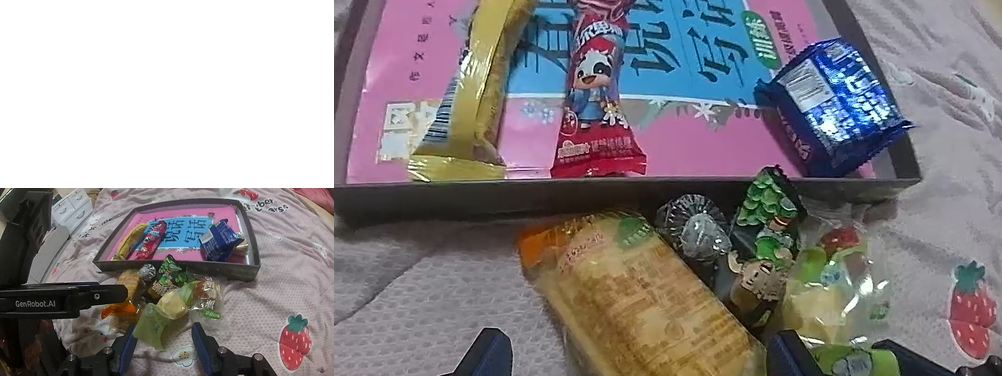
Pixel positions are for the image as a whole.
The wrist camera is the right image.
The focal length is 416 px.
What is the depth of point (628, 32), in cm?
19.2
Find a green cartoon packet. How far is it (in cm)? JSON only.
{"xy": [763, 236], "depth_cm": 16.2}
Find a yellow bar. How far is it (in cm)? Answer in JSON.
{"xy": [484, 75], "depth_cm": 14.5}
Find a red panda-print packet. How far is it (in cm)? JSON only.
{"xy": [598, 81], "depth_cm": 16.3}
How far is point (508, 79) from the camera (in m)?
0.179
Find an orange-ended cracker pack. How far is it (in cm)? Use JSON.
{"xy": [645, 331], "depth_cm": 12.4}
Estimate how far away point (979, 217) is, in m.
0.250
